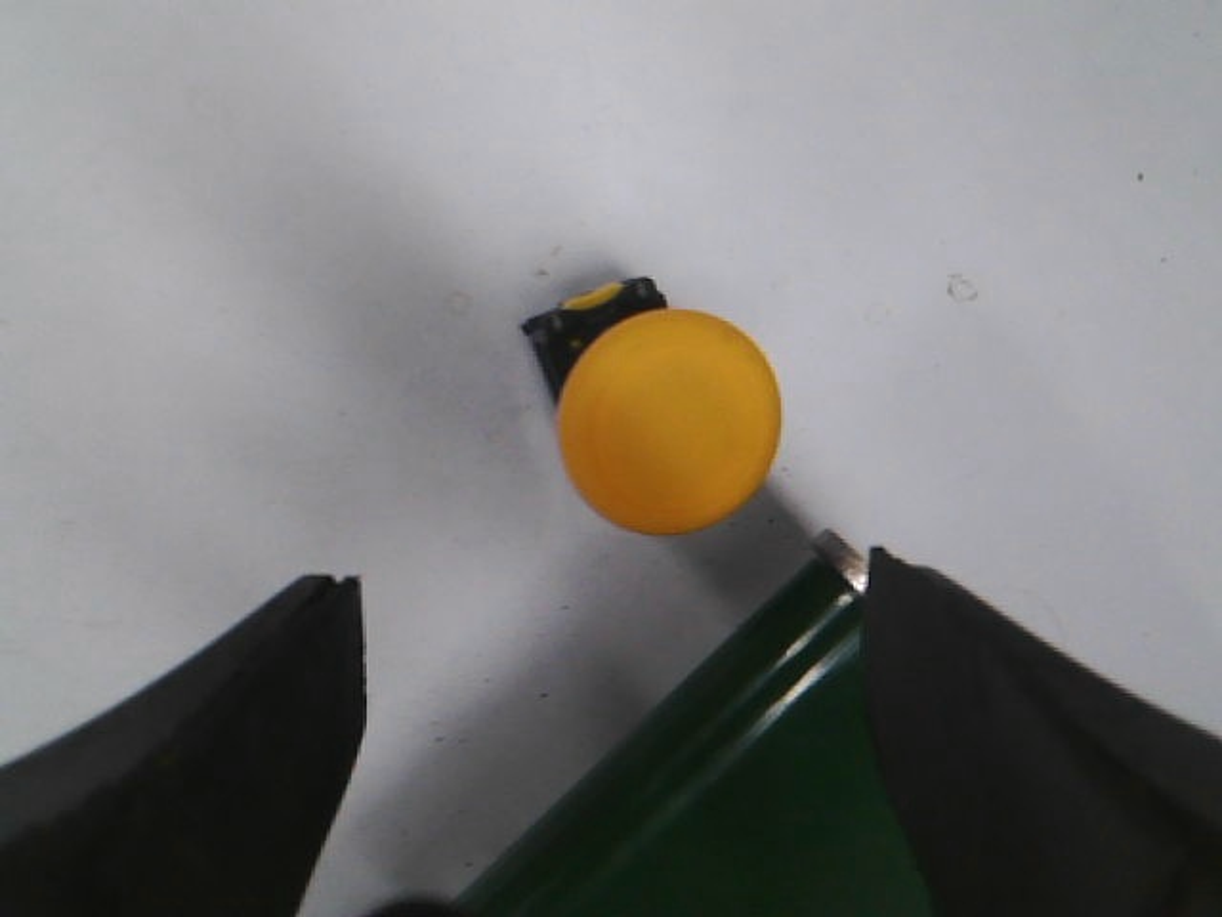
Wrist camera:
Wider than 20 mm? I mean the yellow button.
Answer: yep
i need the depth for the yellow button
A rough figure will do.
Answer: ~157 mm
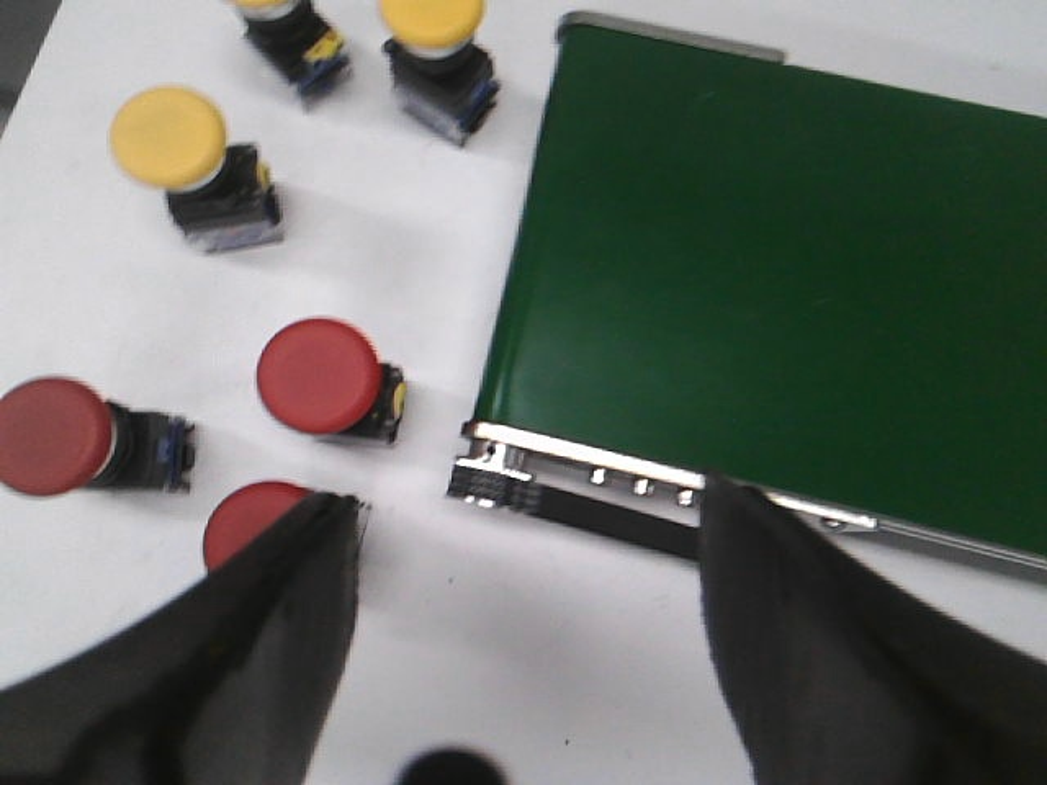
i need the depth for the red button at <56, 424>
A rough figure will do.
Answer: ~245 mm
